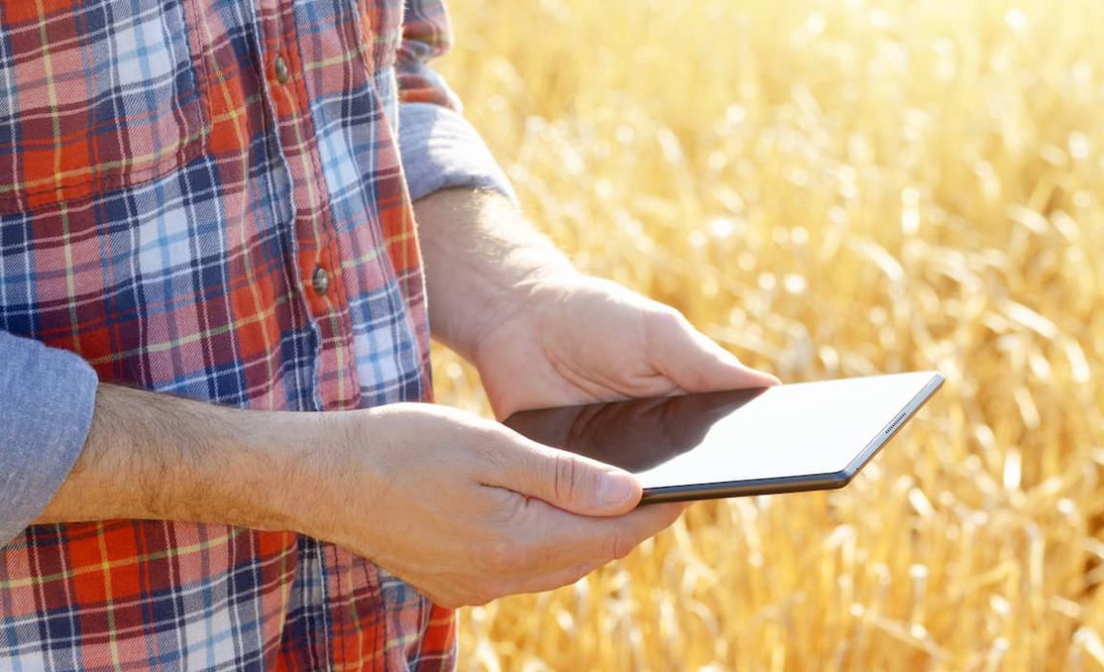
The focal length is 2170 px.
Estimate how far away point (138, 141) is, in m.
0.973
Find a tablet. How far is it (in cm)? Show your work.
Pixel: (740, 434)
Edges: (511, 427), (929, 397)
Size in pixels = sqrt((929 - 511)^2 + (427 - 397)^2) = 419 px
Physical size ≈ 21.0 cm
Depth = focal length * physical size / size in pixels = 2170 * 21.0 / 419 = 108.8 cm
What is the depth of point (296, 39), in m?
1.023
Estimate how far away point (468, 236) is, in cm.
116.9
